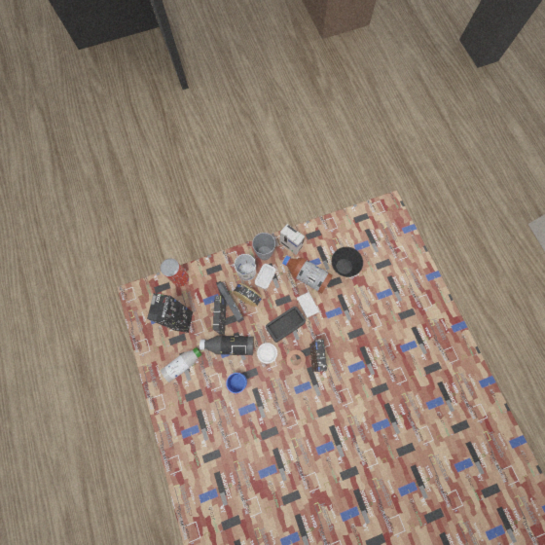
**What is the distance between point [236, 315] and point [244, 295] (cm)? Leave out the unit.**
7.2

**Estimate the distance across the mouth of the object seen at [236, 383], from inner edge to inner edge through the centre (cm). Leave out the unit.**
4.9

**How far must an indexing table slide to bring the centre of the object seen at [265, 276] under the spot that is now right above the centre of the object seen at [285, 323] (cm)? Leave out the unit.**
16.3

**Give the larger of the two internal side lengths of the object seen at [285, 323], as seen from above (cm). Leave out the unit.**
9.9

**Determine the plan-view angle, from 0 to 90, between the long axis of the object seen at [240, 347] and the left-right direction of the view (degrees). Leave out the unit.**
2

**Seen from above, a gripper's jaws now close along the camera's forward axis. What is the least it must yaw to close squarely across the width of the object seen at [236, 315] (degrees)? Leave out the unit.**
59

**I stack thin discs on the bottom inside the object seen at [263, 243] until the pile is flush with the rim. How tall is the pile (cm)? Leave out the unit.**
8.7

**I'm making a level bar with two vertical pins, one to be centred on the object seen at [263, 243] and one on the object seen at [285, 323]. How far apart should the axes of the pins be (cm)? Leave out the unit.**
24.0

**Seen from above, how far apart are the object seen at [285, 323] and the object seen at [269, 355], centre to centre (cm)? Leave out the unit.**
10.1

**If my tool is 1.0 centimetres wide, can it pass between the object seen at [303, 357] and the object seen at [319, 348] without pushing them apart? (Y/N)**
Y.

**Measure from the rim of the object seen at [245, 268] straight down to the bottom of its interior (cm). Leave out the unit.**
8.7

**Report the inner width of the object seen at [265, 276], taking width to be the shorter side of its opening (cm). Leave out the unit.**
3.2

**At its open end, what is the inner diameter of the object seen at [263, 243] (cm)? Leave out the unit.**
6.6

